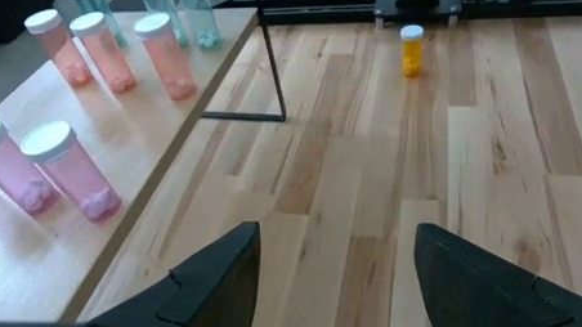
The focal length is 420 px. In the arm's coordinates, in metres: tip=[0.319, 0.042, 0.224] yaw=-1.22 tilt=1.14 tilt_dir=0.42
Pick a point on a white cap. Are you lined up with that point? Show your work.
White cap: pixel (49, 140)
Spot straight below the gripper: below the picture
Gap right in the picture ≈ -0.147 m
Gap up in the picture ≈ 0.095 m
Picture right, in the arm's axes = (cos(yaw), sin(yaw)) = (cos(-1.22), sin(-1.22)) = (0.344, -0.939)
Picture up, in the arm's axes = (-sin(yaw), cos(yaw)) = (0.939, 0.344)
Move = gap right · picture right + gap up · picture up = -0.147 · (0.344, -0.939) + 0.095 · (0.939, 0.344) = (0.039, 0.171) m
Goal = tip + move = (0.319, 0.042) + (0.039, 0.171) = (0.358, 0.213) m
Distance to move = √(0.039² + 0.171²) = 0.175 m
Lined up (within 0.02 m)? 0.175 ≥ 0.02, so no
